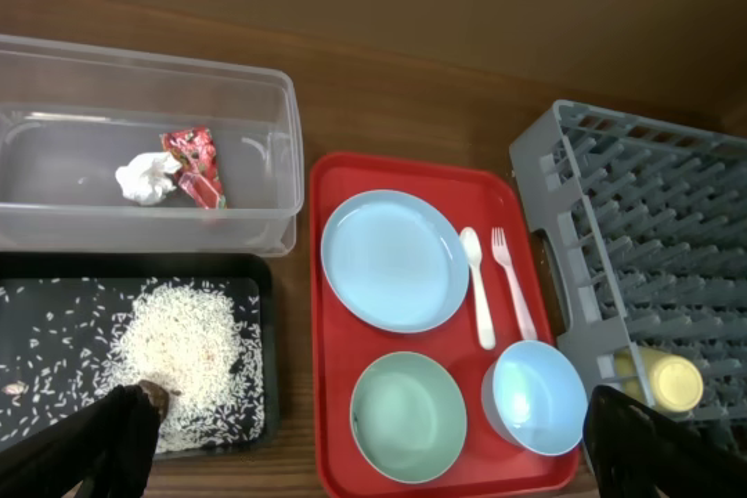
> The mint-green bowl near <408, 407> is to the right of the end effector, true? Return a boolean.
True
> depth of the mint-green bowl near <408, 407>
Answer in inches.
I'd say 18.6 inches.
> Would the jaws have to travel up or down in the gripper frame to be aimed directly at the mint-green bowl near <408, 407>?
Move the gripper down.
